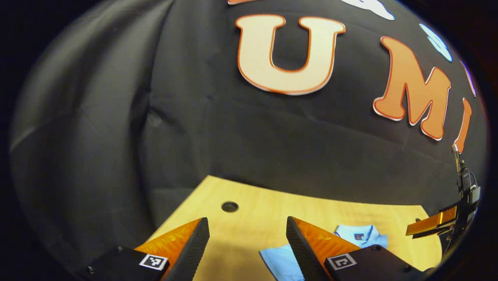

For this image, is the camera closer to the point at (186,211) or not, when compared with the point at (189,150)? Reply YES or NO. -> YES
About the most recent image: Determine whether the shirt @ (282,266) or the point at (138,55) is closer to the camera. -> shirt @ (282,266)
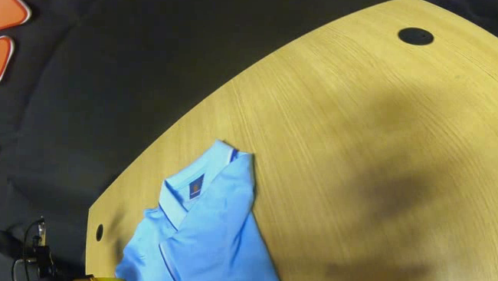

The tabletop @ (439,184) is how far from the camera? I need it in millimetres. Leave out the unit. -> 171
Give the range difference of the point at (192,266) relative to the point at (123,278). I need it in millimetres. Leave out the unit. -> -109
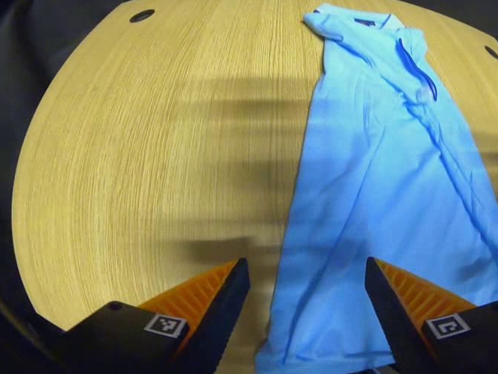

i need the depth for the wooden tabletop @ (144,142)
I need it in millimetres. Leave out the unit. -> 253
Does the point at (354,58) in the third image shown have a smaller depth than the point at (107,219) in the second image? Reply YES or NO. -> YES
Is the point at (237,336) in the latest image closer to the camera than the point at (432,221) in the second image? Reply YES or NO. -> NO
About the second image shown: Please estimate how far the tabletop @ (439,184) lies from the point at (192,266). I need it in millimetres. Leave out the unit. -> 304
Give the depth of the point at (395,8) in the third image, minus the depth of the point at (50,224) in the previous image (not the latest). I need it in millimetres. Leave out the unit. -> -292
